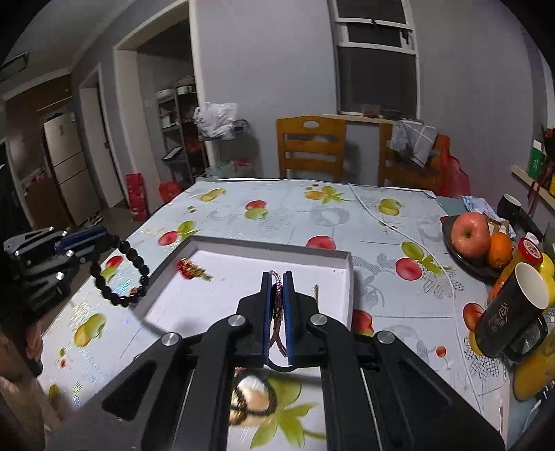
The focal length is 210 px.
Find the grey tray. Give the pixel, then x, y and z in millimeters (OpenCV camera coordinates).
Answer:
(348,277), at (105, 71, 285)

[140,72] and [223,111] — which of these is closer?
[223,111]

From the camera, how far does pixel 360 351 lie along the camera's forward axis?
6.3 cm

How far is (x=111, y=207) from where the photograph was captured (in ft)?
8.598

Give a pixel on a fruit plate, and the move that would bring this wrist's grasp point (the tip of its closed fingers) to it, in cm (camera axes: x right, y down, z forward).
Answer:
(451, 243), offset (33.8, -0.7, 17.7)

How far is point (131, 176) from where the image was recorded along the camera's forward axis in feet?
6.114

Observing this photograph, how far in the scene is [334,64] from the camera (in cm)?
93.0

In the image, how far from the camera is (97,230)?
15.6 cm

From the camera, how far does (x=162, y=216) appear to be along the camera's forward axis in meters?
0.539

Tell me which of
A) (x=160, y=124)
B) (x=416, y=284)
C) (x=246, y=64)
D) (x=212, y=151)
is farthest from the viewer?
(x=160, y=124)

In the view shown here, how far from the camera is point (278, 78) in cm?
107.3

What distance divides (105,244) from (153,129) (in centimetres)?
259.1

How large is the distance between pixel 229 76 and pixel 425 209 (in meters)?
1.371

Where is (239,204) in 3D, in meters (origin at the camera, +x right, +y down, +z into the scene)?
(-0.091, -0.059, 0.549)

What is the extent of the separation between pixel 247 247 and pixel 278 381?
0.729 ft

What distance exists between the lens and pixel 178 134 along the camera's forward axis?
227.7 cm

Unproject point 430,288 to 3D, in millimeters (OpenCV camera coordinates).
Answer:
(251, 98, 267)

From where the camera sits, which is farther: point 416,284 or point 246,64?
point 246,64

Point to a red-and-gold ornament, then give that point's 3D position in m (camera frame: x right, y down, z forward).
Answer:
(190, 271), at (-0.145, 0.075, 0.344)

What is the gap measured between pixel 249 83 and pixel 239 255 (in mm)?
1242

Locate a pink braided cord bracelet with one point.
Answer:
(276, 312)
